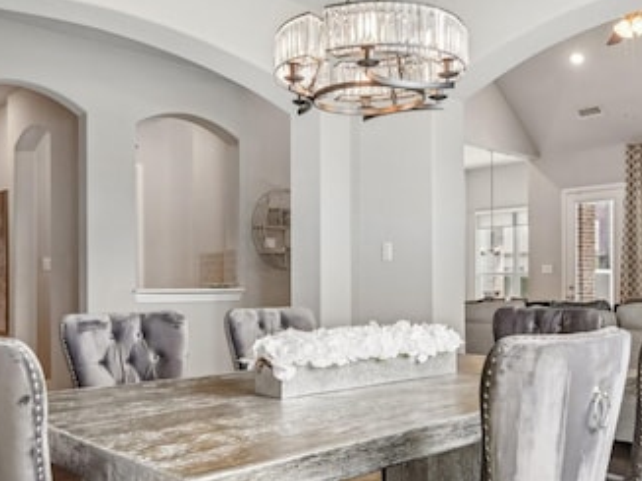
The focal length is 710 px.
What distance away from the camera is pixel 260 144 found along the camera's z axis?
21.6 feet

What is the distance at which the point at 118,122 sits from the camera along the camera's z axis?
5.51 m

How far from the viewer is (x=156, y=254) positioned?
7.98 metres

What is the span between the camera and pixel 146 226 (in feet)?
26.5

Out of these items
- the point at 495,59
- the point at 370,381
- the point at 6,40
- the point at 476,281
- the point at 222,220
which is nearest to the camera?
the point at 370,381

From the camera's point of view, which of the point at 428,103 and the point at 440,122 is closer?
the point at 428,103

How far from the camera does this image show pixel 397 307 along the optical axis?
4588 mm

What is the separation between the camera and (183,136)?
784cm

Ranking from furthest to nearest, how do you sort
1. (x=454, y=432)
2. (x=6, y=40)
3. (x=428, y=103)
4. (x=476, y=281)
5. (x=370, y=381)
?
(x=476, y=281), (x=6, y=40), (x=428, y=103), (x=370, y=381), (x=454, y=432)

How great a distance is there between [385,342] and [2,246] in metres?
5.77

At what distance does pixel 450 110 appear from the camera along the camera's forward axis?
181 inches

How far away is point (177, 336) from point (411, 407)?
1.28m

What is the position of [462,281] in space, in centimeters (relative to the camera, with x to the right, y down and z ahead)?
(93, 28, 466)

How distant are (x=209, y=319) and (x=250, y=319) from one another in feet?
9.80

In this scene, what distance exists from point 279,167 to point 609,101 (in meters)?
4.25

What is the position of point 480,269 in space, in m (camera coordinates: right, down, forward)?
(2.60, 0.49, 11.56)

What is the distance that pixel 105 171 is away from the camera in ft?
17.7

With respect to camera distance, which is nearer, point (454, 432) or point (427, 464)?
point (454, 432)

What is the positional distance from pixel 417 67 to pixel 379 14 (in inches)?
19.2

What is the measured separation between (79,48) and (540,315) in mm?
3948

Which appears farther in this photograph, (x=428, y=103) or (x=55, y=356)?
(x=55, y=356)

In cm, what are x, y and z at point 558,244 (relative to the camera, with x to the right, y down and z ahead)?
(322, 7, 963)

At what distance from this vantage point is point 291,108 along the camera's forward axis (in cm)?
468
